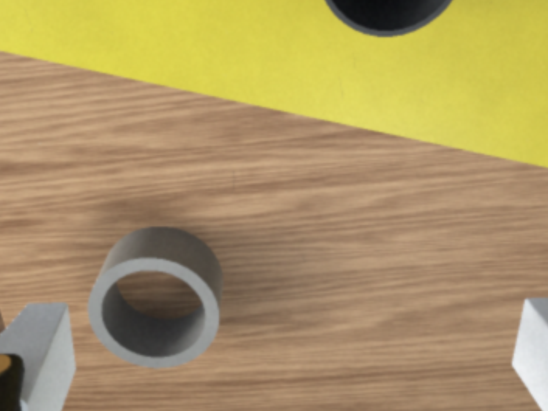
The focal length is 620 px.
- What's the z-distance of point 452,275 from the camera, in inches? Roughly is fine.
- 19 in
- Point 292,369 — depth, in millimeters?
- 531 mm
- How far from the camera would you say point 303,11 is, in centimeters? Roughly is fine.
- 40 cm
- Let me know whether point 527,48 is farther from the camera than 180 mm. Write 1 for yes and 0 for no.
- 1
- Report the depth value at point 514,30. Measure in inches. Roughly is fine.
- 16 in
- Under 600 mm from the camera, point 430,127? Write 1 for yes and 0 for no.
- 1
